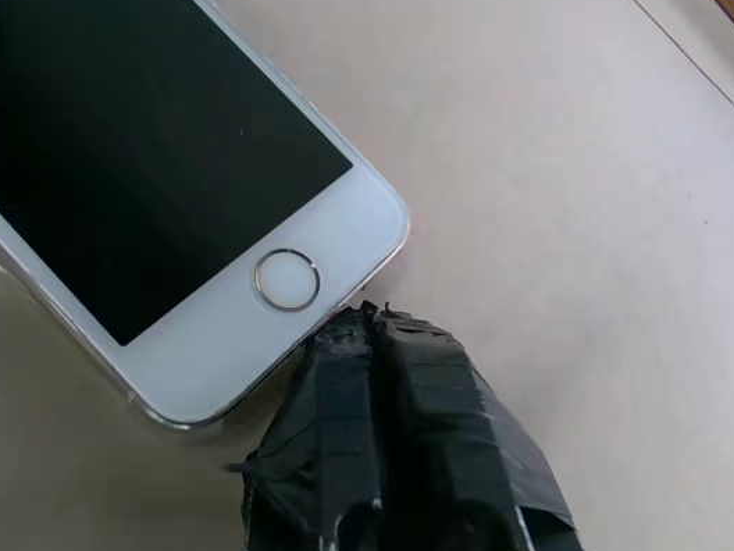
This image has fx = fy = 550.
open gripper how much for the round home button? [cm] No need to be exact.
=> 1 centimeter
Tell me the distance between the camera and the round home button.
A: 1 centimeter
B: 5 centimeters
C: 9 centimeters
D: 3 centimeters
=> C
